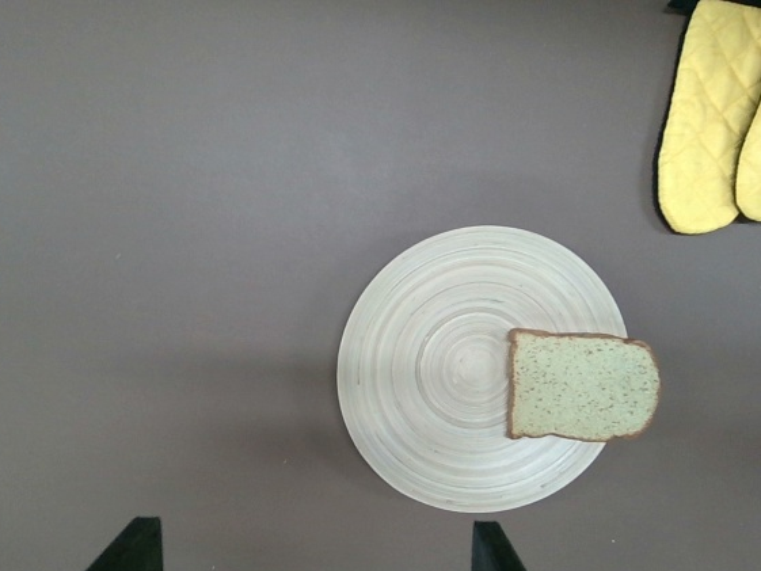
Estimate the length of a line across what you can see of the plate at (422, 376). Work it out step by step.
Physical size ~ 29.5 cm
Edges: (448, 509), (506, 227)
Size in the image = sqrt((506 - 448)**2 + (509 - 227)**2) = 288 px
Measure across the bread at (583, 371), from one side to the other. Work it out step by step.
Physical size ~ 10.6 cm
Edges: (580, 438), (586, 333)
Size in the image = sqrt((586 - 580)**2 + (438 - 333)**2) = 105 px
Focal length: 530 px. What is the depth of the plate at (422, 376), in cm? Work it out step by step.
Distance from the camera = focal length * physical size / size in the image = 530 * 29.5 / 288 = 54.3 cm
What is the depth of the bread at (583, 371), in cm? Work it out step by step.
Distance from the camera = focal length * physical size / size in the image = 530 * 10.6 / 105 = 53.5 cm
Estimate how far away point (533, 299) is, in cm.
54.0
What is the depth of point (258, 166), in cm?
52.7
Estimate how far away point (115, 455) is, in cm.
56.5
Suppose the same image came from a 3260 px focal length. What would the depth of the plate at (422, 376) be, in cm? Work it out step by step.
Distance from the camera = focal length * physical size / size in the image = 3260 * 29.5 / 288 = 333.9 cm
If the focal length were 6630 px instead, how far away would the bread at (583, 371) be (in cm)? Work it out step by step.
Distance from the camera = focal length * physical size / size in the image = 6630 * 10.6 / 105 = 669.3 cm
